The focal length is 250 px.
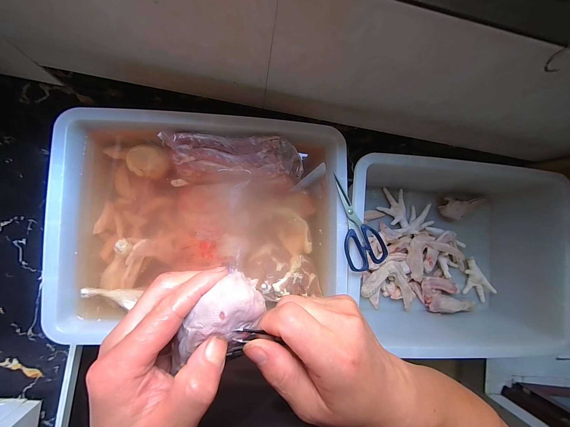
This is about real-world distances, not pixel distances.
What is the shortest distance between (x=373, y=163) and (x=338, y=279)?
0.751 feet

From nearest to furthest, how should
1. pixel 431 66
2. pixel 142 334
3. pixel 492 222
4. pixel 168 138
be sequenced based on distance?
pixel 142 334 < pixel 431 66 < pixel 168 138 < pixel 492 222

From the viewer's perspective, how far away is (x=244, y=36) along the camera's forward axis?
32.8 centimetres

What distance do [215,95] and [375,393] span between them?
1.665 feet

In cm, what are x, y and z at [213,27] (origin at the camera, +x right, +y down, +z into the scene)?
(-9.0, -23.5, 31.8)

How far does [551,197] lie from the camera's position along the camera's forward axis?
0.508 meters

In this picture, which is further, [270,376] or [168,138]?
[168,138]

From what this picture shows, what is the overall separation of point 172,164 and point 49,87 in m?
0.301

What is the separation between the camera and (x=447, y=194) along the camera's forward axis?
631 millimetres

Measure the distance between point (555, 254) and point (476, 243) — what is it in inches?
6.19

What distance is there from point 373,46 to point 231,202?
337mm

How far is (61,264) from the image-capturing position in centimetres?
39.6

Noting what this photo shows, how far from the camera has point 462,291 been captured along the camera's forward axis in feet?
2.057

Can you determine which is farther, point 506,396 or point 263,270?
point 506,396

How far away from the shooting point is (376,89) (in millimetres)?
428

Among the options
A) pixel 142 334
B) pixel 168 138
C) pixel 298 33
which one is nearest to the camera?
pixel 142 334

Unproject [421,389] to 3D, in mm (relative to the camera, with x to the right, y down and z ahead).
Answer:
(113, 146, 208)

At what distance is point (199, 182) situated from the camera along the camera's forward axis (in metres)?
0.500

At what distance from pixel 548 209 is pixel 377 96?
430 millimetres

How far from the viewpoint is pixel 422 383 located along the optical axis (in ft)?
0.713

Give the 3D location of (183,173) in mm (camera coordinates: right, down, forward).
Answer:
(-195, -78, 486)

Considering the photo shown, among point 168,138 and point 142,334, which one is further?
point 168,138

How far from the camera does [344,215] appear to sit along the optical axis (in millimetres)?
464
